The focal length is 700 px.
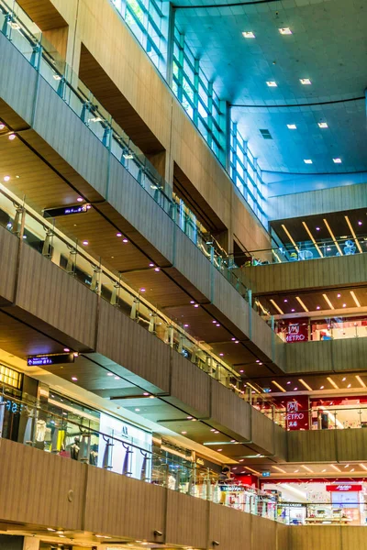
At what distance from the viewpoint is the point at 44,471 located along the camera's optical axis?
45.2 feet

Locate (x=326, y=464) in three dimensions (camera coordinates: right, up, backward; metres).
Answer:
(6.68, -8.87, -33.00)

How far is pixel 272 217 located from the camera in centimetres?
4284

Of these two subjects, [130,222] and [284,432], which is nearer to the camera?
[130,222]

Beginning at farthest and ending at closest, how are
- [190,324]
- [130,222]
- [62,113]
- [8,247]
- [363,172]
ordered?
[363,172]
[190,324]
[130,222]
[62,113]
[8,247]

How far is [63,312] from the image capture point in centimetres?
1647

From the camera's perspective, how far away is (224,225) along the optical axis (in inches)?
1388

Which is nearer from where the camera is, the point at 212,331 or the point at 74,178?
the point at 74,178

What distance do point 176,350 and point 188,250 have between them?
12.7 ft

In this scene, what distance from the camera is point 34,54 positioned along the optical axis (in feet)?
52.6

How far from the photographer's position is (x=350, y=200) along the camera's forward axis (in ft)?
132

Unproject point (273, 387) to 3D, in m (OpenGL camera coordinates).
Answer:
(4.84, -6.02, -37.72)

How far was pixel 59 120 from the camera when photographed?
16875mm

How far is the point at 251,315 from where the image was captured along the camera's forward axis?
30953 mm

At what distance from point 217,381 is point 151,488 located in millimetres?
8435

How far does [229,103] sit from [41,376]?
76.1 ft

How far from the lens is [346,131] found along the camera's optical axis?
125ft

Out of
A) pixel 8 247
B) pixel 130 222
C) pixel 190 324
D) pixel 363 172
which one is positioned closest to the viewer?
pixel 8 247

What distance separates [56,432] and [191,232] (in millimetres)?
12402

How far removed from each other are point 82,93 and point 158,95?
1004 centimetres

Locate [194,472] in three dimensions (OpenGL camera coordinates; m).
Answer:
(0.35, -6.05, -21.56)

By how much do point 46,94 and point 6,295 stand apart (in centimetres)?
507

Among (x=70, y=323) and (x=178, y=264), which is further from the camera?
(x=178, y=264)
